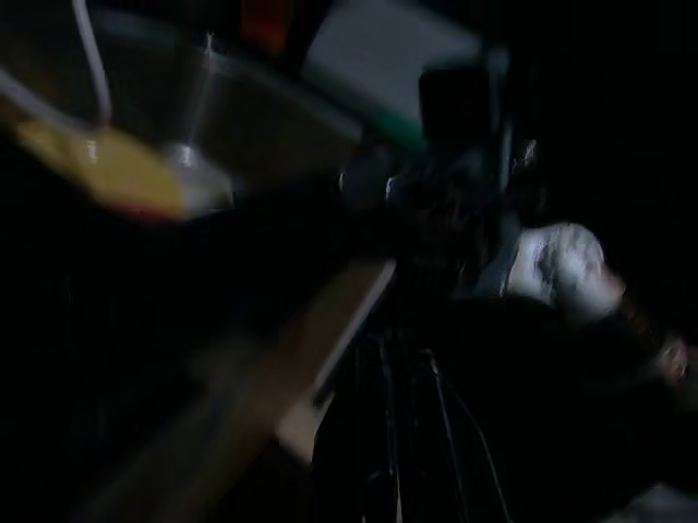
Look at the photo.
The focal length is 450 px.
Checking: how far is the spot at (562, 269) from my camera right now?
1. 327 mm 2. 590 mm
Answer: 1
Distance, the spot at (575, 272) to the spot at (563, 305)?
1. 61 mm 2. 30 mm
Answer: 2
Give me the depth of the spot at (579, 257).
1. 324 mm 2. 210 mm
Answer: 1
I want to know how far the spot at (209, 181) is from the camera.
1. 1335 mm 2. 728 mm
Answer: 2
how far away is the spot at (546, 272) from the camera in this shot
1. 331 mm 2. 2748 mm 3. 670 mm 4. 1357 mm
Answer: 1
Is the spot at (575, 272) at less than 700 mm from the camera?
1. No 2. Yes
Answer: 2
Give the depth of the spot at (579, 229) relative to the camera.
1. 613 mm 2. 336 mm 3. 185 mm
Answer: 2
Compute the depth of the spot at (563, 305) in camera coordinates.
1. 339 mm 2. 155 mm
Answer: 1
